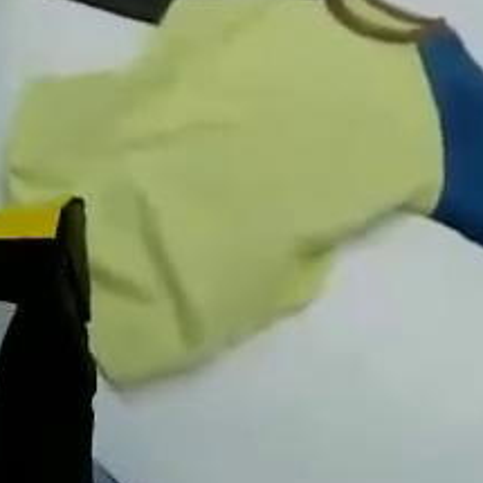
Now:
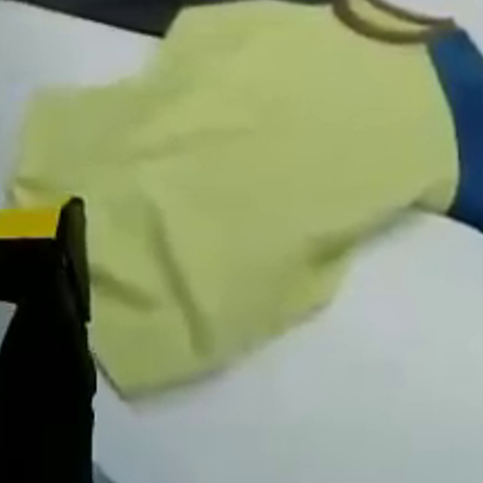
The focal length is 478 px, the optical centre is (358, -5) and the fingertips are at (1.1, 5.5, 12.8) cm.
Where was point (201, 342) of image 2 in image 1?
[190, 333]
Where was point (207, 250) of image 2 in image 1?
[197, 243]
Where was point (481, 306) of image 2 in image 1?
[463, 309]
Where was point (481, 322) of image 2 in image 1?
[462, 325]
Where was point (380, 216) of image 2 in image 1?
[367, 217]
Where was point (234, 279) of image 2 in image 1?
[223, 273]
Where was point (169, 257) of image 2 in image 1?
[160, 249]
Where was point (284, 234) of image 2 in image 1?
[273, 231]
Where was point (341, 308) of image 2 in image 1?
[327, 305]
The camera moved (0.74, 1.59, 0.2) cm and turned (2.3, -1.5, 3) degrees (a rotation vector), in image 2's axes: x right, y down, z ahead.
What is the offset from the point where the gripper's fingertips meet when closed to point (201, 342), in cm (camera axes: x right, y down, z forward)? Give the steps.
Same point in image 1: (190, 333)
Lens distortion: too large to triangulate
Estimated depth: about 20.8 cm
Right of the camera: about -9.0 cm
Down from the camera: about 19.8 cm
Offset = (right, down, depth) - fingertips = (-9.0, 19.8, 20.8) - (1.1, 5.5, 12.8) = (-10.1, 14.3, 8.0) cm
Would closing now pinch that exact spot? no
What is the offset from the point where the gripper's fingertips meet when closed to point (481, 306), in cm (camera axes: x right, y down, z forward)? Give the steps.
Same point in image 1: (463, 309)
Lens distortion: too large to triangulate
Estimated depth: about 24.6 cm
Right of the camera: about 7.7 cm
Down from the camera: about 19.6 cm
Offset = (right, down, depth) - fingertips = (7.7, 19.6, 24.6) - (1.1, 5.5, 12.8) = (6.6, 14.1, 11.8) cm
Would closing now pinch that exact spot? no
